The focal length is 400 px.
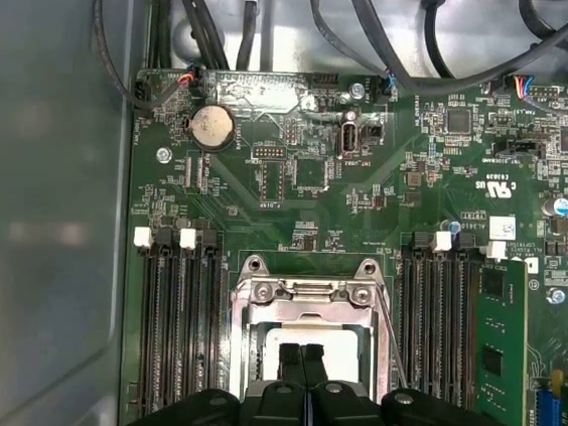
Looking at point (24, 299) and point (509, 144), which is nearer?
point (24, 299)

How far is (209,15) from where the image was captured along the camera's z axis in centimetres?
20.9

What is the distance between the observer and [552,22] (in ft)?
0.717

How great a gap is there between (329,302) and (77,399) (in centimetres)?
11.2

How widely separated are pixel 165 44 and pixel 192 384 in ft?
0.572

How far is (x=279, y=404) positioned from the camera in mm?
104

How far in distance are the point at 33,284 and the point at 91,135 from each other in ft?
0.210

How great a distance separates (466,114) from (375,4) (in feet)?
0.258

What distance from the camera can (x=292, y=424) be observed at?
0.302ft

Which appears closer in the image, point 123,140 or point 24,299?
point 24,299

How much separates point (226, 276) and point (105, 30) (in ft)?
0.398

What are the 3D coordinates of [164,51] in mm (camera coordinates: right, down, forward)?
(-64, -86, 211)

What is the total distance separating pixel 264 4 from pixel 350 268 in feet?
0.488

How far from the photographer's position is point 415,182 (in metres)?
0.196

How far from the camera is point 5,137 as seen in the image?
0.354ft

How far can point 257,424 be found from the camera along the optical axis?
0.301ft

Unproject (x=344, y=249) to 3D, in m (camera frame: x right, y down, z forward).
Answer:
(0.030, 0.018, 0.196)

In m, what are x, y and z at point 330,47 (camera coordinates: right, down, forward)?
(0.025, -0.089, 0.214)

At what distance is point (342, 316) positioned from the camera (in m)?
0.187

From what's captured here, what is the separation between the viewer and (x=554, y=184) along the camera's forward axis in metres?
0.200
